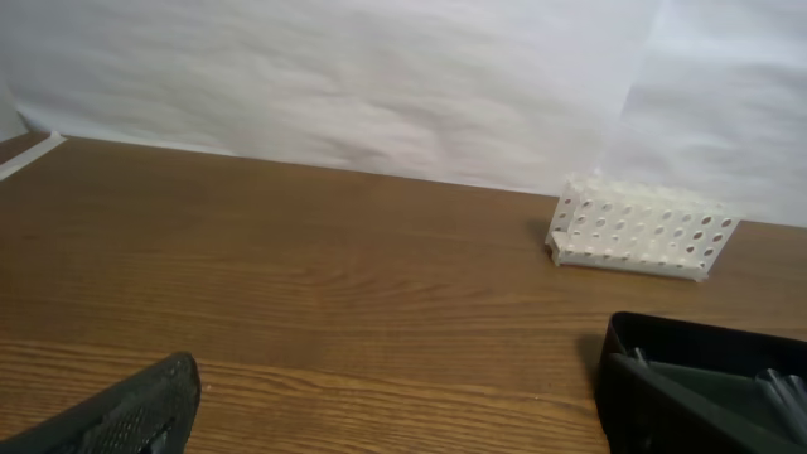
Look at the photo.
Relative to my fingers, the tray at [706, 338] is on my right.
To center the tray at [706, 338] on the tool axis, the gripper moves 0.25 m right and 0.16 m down.
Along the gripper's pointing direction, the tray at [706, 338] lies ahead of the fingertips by 0.21 m.
